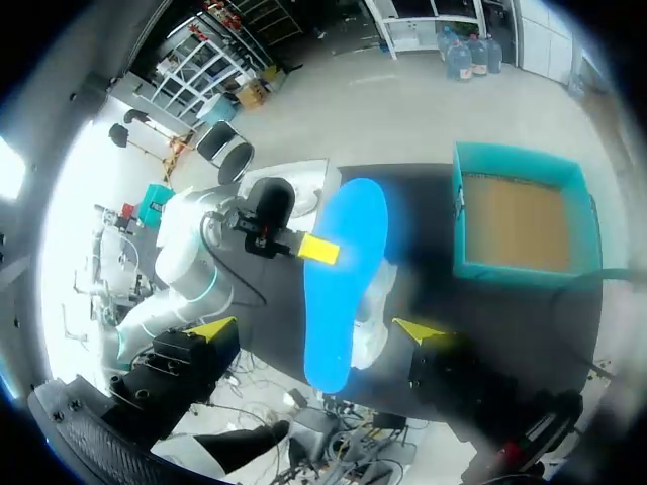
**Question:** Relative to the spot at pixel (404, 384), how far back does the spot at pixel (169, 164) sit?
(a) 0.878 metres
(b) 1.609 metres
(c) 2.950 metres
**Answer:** (c) 2.950 metres

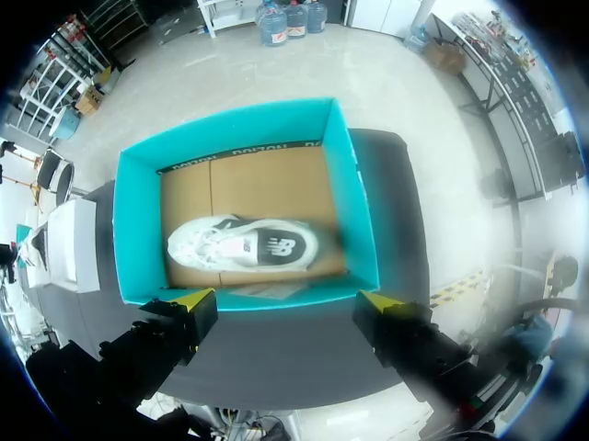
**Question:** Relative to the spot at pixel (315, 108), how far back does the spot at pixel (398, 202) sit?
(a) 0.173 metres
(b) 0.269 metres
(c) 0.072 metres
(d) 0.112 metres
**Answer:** (d) 0.112 metres

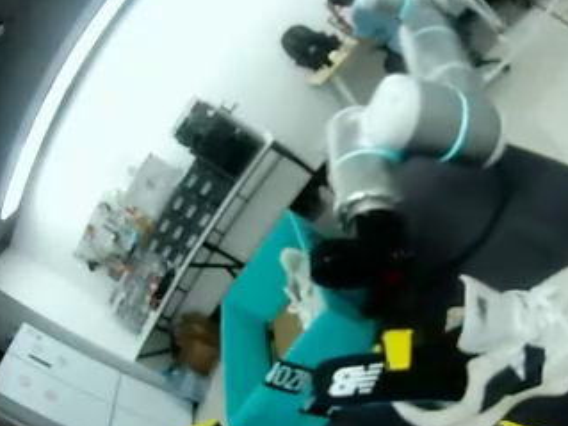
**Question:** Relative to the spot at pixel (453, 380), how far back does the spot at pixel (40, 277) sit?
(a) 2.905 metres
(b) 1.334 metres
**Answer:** (a) 2.905 metres

